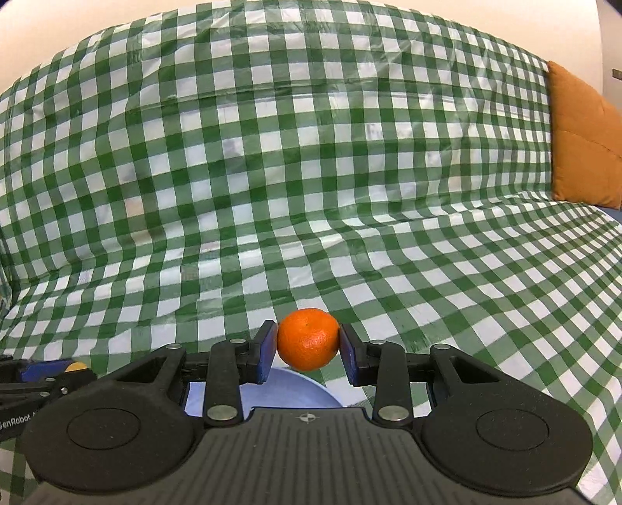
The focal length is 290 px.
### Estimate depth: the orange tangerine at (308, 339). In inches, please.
Approximately 5.3 inches.

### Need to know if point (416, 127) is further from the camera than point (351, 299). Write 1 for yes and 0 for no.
1

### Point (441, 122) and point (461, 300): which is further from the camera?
Point (441, 122).

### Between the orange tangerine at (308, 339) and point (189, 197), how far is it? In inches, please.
Approximately 15.1 inches.

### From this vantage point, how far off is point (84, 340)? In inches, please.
Approximately 11.4 inches.

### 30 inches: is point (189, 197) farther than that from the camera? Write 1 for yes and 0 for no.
0

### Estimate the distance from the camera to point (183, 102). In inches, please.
Approximately 14.8 inches.

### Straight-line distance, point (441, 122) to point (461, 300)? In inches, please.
Approximately 14.2 inches.

